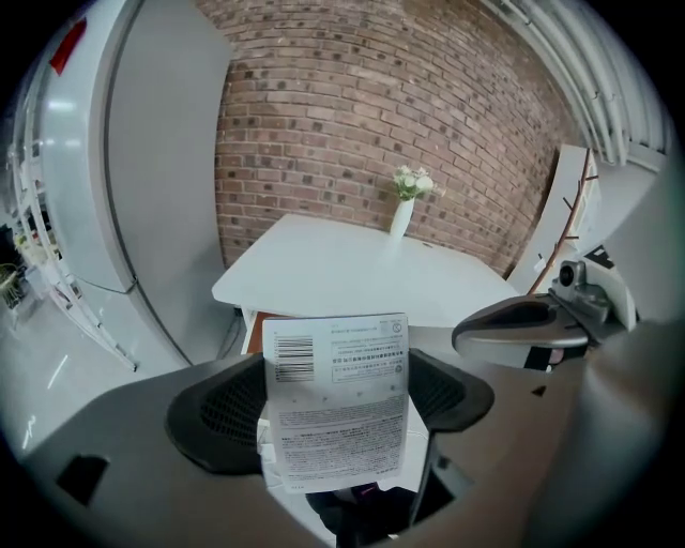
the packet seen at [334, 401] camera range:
85 mm
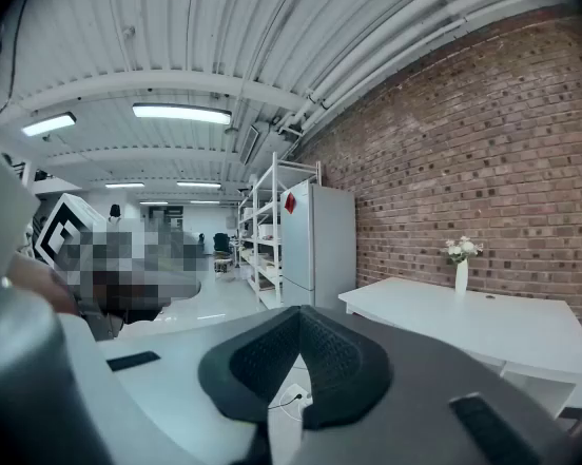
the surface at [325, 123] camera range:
1912 mm
